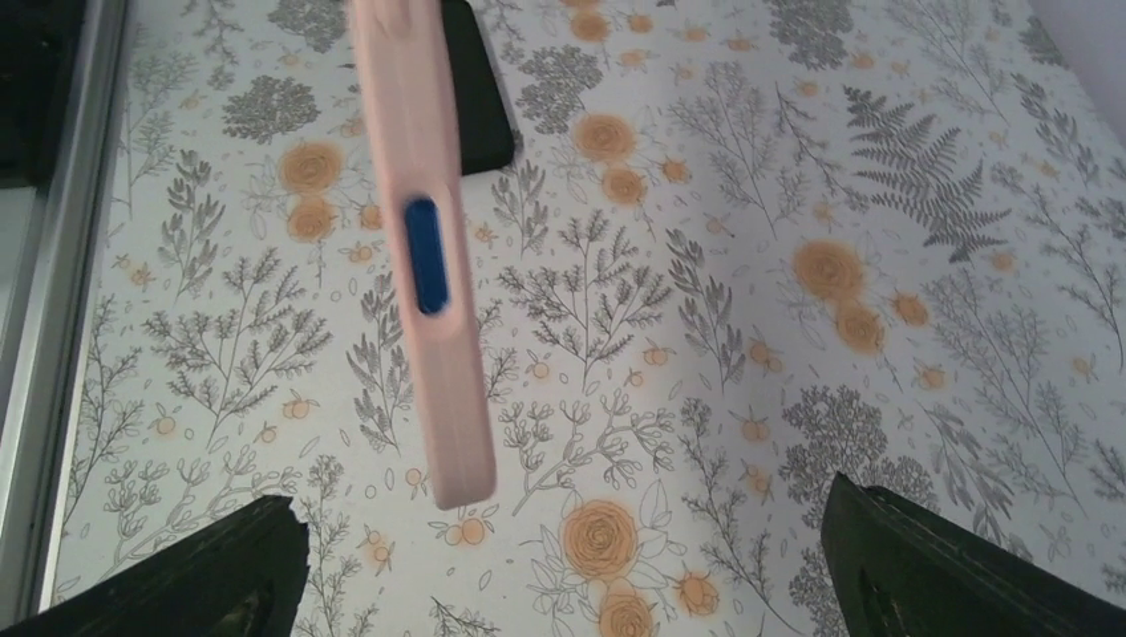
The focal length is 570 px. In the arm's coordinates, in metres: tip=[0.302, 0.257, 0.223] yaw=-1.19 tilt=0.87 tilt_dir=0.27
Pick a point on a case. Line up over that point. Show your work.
Case: at (432, 319)
Spot straight below the gripper: (529, 559)
Offset right in the picture ≈ -0.025 m
Offset up in the picture ≈ 0.029 m
Picture right, in the arm's axes = (cos(yaw), sin(yaw)) = (cos(-1.19), sin(-1.19)) = (0.372, -0.928)
Picture up, in the arm's axes = (-sin(yaw), cos(yaw)) = (0.928, 0.372)
Move = offset right · picture right + offset up · picture up = -0.025 · (0.372, -0.928) + 0.029 · (0.928, 0.372) = (0.018, 0.034) m
Goal = tip + move = (0.302, 0.257) + (0.018, 0.034) = (0.320, 0.291) m
Distance to move = √(0.018² + 0.034²) = 0.038 m
Lined up to begin with (within 0.02 m)? 0.038 ≥ 0.02, so no
